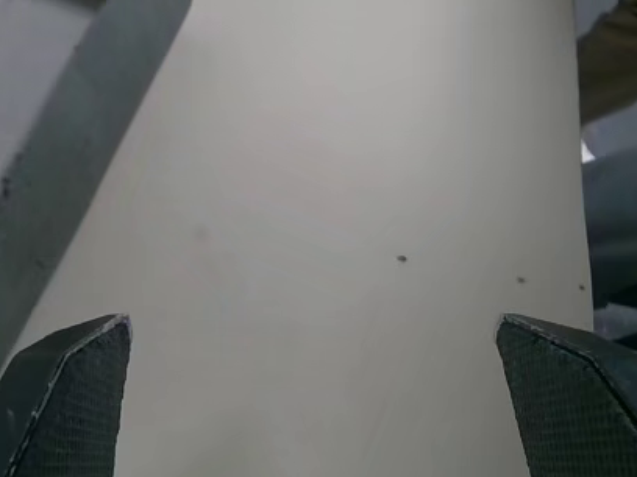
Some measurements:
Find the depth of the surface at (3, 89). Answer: Approx. 0.208 meters
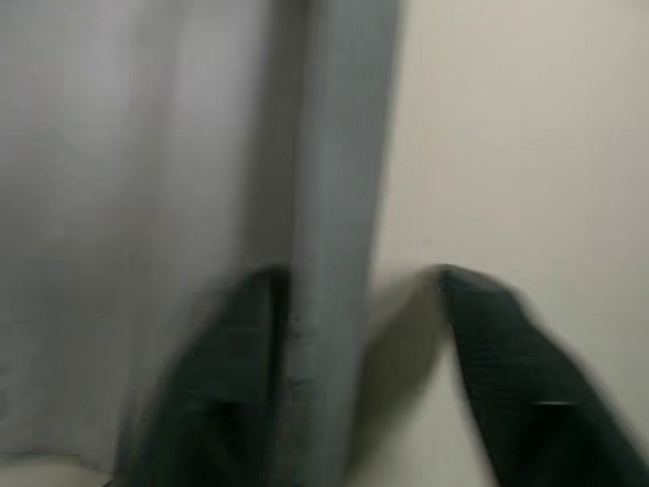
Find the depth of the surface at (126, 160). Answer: Approx. 0.104 meters
